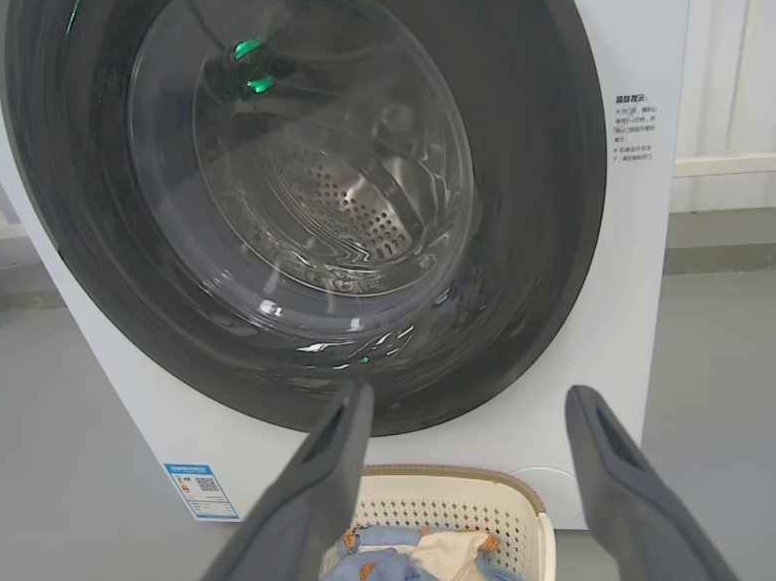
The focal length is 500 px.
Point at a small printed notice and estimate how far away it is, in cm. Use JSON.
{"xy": [633, 142], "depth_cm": 36.3}
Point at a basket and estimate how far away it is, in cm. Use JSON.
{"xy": [459, 499], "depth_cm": 55.5}
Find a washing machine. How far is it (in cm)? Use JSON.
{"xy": [331, 152], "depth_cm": 43.9}
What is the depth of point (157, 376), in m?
0.54
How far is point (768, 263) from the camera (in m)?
1.13
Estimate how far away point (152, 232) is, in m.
0.44
